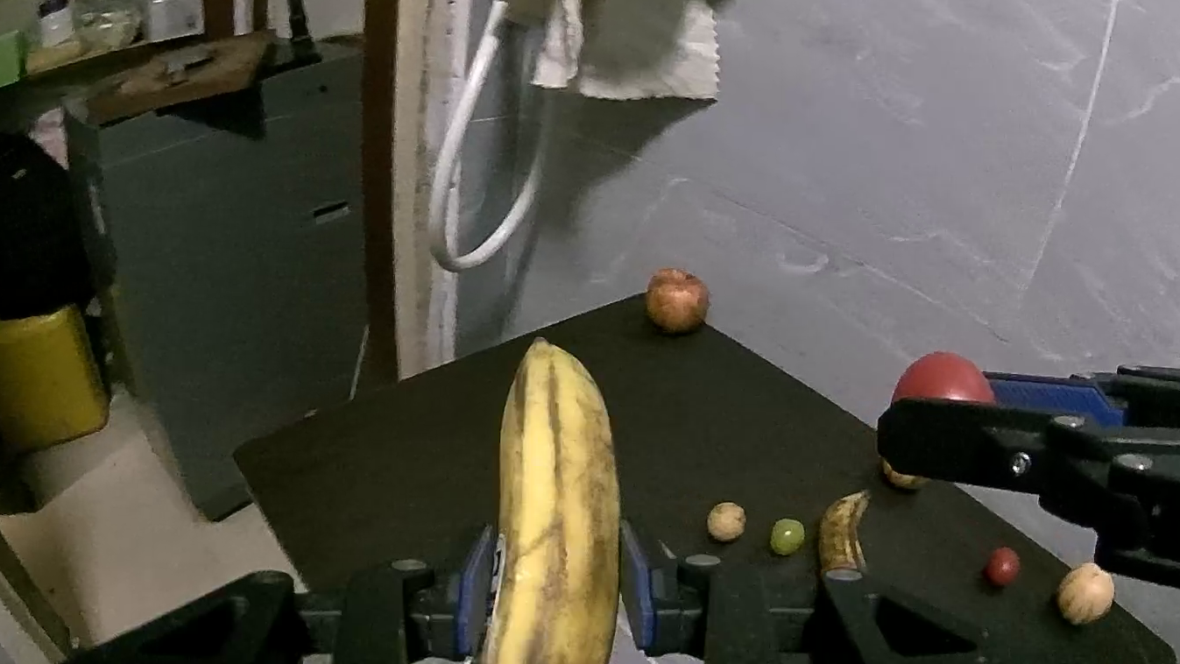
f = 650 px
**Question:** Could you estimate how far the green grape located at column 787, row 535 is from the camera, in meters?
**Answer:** 0.432

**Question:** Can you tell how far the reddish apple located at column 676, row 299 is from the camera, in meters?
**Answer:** 0.636

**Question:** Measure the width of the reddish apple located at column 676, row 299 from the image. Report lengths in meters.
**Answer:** 0.066

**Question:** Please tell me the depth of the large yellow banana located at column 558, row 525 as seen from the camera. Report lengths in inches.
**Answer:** 5.6

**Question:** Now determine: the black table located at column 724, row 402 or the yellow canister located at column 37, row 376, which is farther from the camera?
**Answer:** yellow canister

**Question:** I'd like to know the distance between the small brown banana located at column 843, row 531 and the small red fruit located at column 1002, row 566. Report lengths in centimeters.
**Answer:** 15.6

